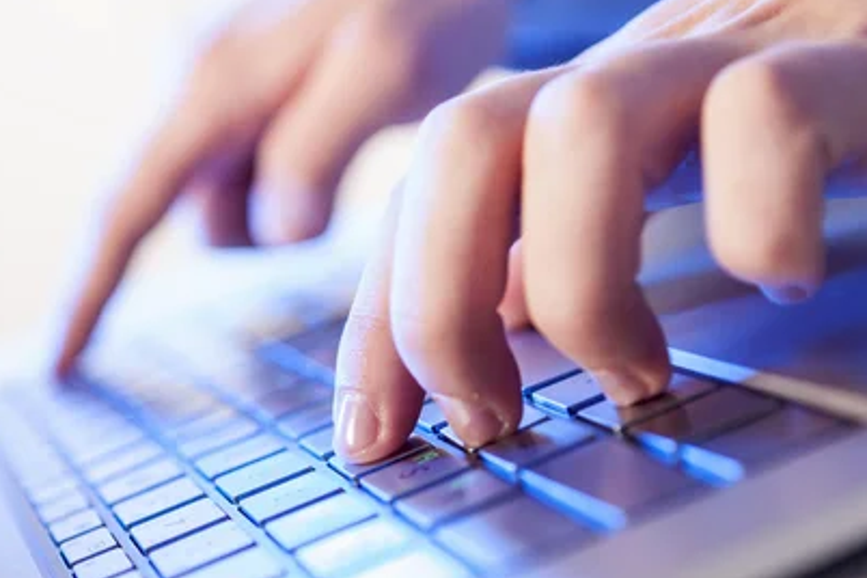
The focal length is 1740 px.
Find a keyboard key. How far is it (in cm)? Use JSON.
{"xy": [604, 482], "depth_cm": 23.6}
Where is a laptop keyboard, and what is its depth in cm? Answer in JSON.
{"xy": [320, 531], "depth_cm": 25.0}
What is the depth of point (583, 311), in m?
0.247
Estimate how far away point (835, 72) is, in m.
0.248
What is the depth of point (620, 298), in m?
0.248
